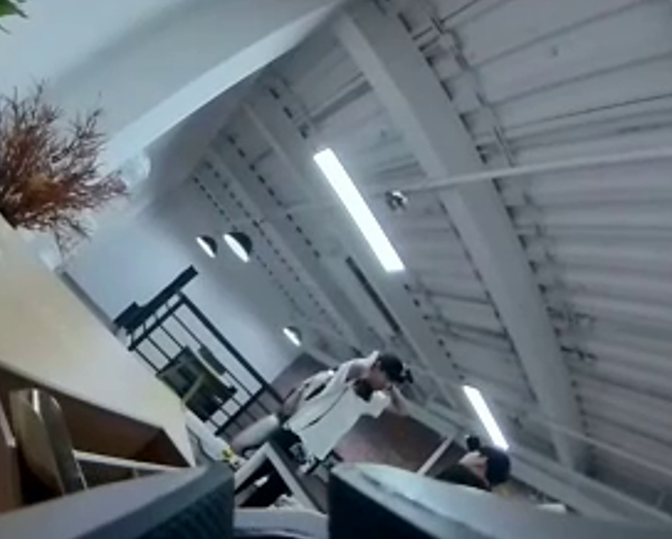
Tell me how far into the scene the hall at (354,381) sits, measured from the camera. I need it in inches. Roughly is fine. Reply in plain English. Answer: The camera sees the hall at (354,381) at a depth of 87 inches.
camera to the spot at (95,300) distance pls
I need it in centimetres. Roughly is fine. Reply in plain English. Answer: In camera coordinates, the spot at (95,300) has a depth of 392 centimetres.
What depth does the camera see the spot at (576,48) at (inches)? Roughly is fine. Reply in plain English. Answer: Along the camera's viewing axis, the spot at (576,48) is 61 inches out.
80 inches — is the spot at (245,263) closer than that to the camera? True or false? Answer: false
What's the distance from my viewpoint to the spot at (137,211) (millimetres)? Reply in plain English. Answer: The spot at (137,211) is at a depth of 4123 millimetres.
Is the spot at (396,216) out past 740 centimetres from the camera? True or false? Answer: false
